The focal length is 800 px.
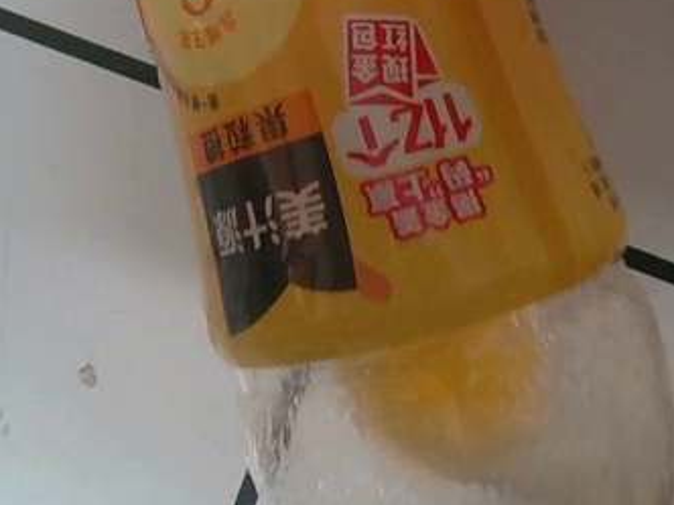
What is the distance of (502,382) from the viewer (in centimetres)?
9.7

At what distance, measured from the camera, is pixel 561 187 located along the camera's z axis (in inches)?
3.79

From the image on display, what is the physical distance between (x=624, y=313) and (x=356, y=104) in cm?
4.5

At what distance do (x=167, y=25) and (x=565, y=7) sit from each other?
0.082m

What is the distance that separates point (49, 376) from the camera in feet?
0.515

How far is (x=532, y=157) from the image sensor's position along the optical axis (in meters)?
0.095

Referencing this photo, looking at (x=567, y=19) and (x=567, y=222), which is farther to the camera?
(x=567, y=19)

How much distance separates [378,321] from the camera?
91 millimetres

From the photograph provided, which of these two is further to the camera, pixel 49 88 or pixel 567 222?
pixel 49 88

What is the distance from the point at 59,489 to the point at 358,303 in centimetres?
9.6

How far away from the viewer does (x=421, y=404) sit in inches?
3.82

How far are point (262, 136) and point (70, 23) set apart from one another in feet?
0.252

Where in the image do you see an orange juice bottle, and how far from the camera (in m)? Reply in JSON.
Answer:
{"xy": [354, 55], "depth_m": 0.092}

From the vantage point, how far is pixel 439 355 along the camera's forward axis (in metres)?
0.095

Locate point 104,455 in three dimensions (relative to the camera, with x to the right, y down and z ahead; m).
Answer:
(-0.045, 0.039, 0.158)

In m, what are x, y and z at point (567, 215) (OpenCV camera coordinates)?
(0.028, -0.004, 0.096)

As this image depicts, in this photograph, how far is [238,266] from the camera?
10.1cm

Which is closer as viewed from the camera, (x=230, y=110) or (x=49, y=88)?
(x=230, y=110)
